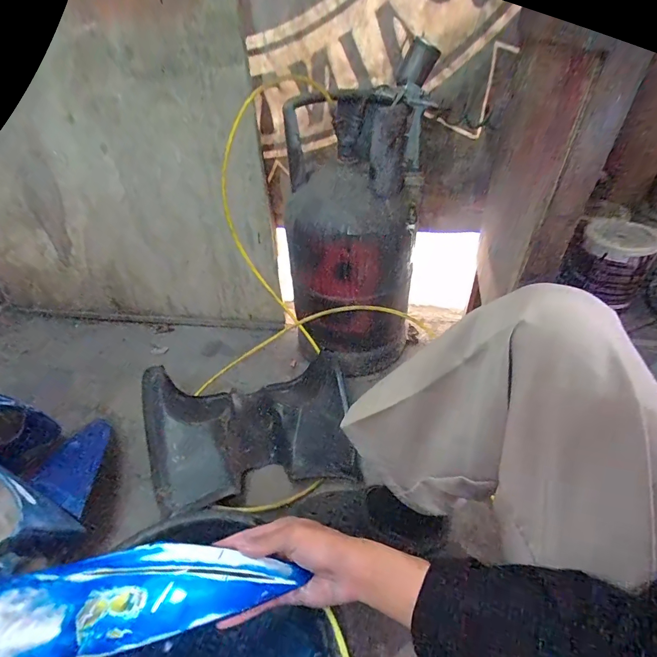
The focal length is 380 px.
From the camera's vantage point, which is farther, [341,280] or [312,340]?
[312,340]

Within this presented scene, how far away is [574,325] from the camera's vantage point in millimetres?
322

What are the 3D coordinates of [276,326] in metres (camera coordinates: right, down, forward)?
(-0.154, -0.005, 1.128)

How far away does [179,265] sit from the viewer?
1075 mm

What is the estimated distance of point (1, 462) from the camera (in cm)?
58.9

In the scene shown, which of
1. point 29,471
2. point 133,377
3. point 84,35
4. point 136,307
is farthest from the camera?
point 136,307

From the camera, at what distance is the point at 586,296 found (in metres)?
0.339

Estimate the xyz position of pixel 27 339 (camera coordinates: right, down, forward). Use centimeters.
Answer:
(-95.8, 3.4, 120.5)

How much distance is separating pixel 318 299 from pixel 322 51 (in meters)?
0.533

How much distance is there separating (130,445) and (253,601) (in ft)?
2.039

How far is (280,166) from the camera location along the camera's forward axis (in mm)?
961

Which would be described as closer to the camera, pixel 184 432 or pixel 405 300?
pixel 184 432

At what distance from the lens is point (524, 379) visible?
35.5cm

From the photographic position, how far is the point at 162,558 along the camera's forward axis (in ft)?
1.206

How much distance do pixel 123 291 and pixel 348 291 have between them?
766 mm

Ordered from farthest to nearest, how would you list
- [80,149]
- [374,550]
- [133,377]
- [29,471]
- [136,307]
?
[136,307] → [133,377] → [80,149] → [29,471] → [374,550]

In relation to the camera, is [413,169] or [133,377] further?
[133,377]

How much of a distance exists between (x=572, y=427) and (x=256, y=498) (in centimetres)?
55.9

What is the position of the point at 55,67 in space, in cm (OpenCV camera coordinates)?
(-60.1, -57.5, 83.4)

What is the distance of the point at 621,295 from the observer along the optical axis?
26.47 inches

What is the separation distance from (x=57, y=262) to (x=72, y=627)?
1.139m

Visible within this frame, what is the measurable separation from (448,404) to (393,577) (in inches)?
7.38

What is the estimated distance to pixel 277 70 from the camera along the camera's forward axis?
0.831m
